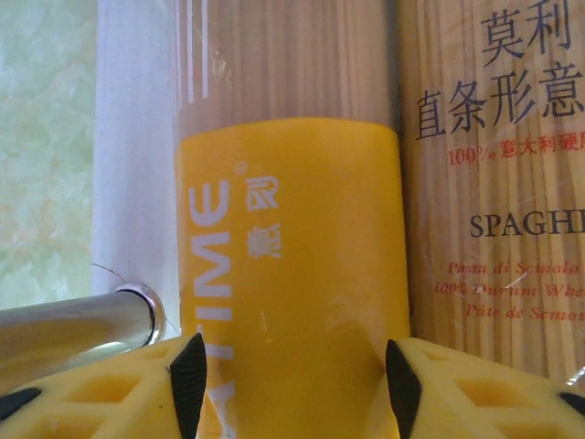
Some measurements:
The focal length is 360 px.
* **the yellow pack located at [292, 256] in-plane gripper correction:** 1 mm left, then 18 mm up
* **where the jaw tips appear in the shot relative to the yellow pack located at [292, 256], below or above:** below
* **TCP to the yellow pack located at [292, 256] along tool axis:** 9 mm
